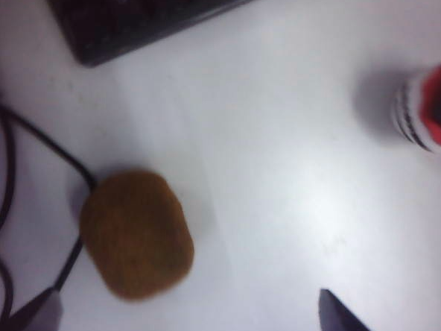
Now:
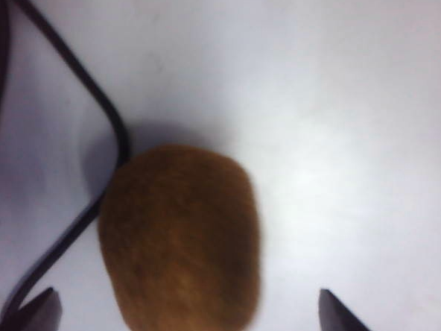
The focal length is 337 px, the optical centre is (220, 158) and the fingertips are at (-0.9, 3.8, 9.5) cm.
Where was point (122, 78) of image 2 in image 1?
[84, 145]
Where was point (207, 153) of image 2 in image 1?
[140, 173]
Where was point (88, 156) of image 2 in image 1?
[73, 201]
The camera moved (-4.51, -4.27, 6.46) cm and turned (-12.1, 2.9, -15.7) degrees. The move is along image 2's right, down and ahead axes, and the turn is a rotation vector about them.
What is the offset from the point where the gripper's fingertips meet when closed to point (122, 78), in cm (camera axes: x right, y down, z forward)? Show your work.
Match in image 1: (84, 145)
Lens distortion: small
Without the rotation = (84, 145) rotated by (12.1, -2.9, 15.7) degrees = (77, 30)
Shift in y = 30 − 78 = -48 px
Pixels from centre = 30 − 158 = -128 px
Depth = (focal length × move down − pixels from centre × move ahead) / shift = (337 × (-4.27) − (-128) × 6.46) / (-48) = (-1438.99 − (-826.88)) / (-48) = -612.11 / (-48) = 12.8 cm
Right of the camera = (x − centre x) × depth / focal length = (122 − 220) × 12.8 / 337 = -3.7 cm
Down from the camera = (y − centre y) × depth / focal length = (78 − 158) × 12.8 / 337 = -3.0 cm
Offset = (right, down, depth) − fingertips = (-3.7, -3.0, 12.8) − (-0.9, 3.8, 9.5) = (-2.8, -6.8, 3.3) cm
Between the fingers? no
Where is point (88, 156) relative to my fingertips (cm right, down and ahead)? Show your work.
Match in image 1: (73, 201)
Lens distortion: small
Without the rotation = (73, 201) rotated by (12.1, -2.9, 15.7) degrees = (55, 85)
Shift in y = 85 − 156 = -71 px
Pixels from centre = 85 − 158 = -73 px
Depth = (focal length × move down − pixels from centre × move ahead) / shift = (337 × (-4.27) − (-73) × 6.46) / (-71) = (-1438.99 − (-471.58)) / (-71) = -967.41 / (-71) = 13.6 cm
Right of the camera = (x − centre x) × depth / focal length = (88 − 220) × 13.6 / 337 = -5.3 cm
Down from the camera = (y − centre y) × depth / focal length = (156 − 158) × 13.6 / 337 = -0.1 cm
Offset = (right, down, depth) − fingertips = (-5.3, -0.1, 13.6) − (-0.9, 3.8, 9.5) = (-4.4, -3.9, 4.1) cm
Between the fingers? no
